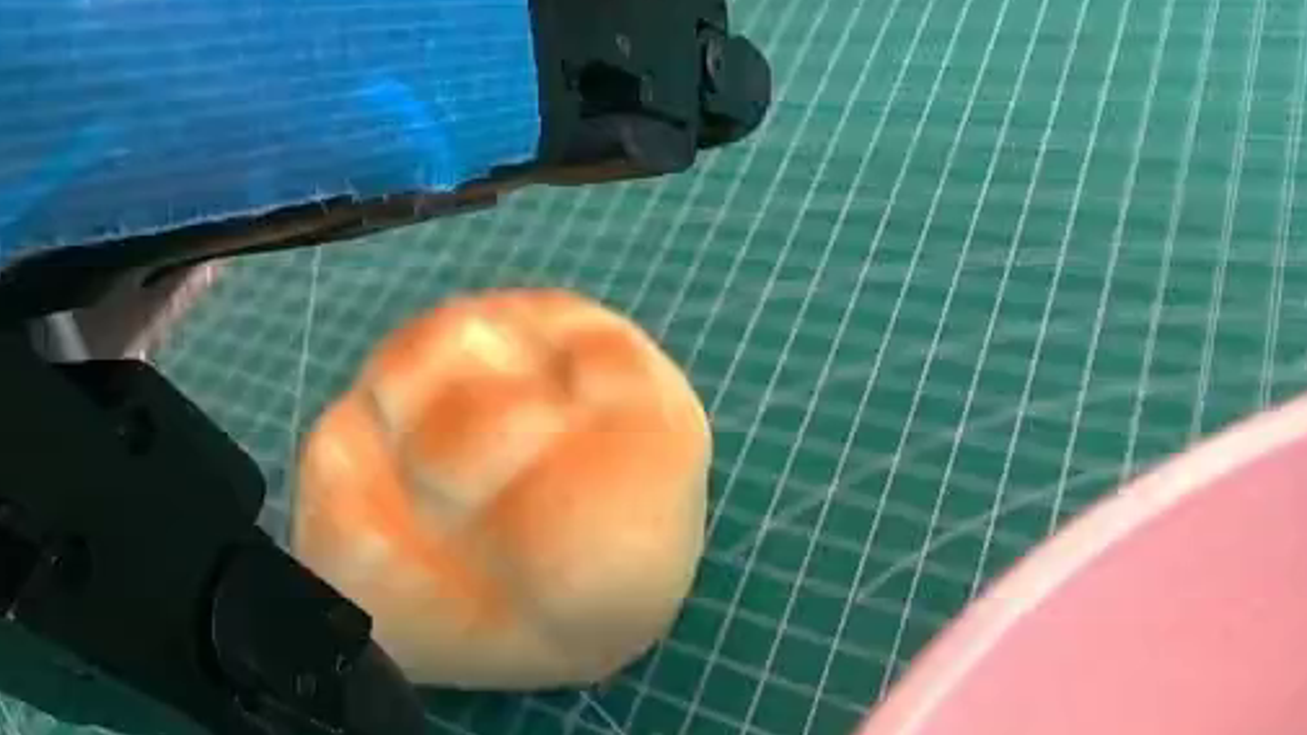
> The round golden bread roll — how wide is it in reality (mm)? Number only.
75
